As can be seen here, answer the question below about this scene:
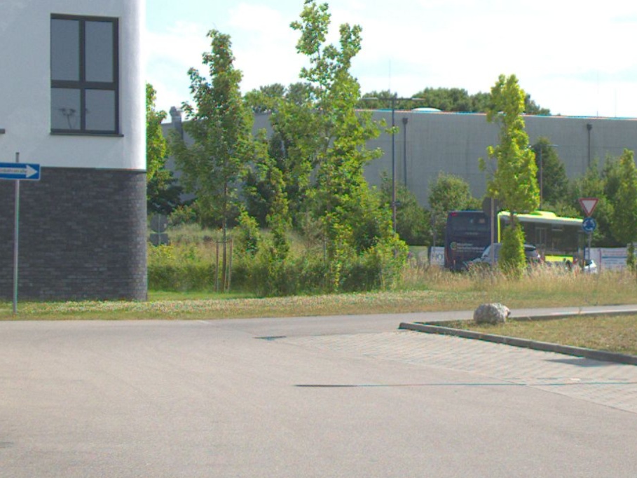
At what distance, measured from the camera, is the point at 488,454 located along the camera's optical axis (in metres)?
15.8

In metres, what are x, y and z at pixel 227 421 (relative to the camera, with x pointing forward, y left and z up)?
(18.30, 0.70, -1.38)

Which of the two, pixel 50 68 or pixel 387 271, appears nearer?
pixel 50 68

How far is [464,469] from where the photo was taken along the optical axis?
48.3 ft

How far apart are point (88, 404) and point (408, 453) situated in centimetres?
464

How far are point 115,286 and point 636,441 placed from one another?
3500 centimetres

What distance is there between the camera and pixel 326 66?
55.4 meters

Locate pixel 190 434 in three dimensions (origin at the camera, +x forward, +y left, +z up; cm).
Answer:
(1692, 90, -137)

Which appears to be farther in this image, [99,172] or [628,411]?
[99,172]

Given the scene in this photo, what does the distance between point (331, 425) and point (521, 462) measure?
283 cm

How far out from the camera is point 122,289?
51558 millimetres

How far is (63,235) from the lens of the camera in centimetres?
5082

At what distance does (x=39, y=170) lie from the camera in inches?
1679

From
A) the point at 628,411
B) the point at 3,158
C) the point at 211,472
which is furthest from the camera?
the point at 3,158

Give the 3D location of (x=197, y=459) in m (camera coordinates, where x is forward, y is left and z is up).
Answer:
(15.08, 0.76, -1.37)

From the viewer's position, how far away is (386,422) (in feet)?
60.7

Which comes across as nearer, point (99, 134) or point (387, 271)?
point (99, 134)

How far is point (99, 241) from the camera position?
51307mm

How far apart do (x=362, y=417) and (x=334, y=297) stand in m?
28.5

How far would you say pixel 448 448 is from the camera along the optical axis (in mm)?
16137

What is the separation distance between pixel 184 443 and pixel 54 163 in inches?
1062

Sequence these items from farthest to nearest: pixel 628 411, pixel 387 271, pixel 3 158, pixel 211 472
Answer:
pixel 387 271
pixel 3 158
pixel 628 411
pixel 211 472

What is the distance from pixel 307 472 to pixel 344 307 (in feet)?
98.3
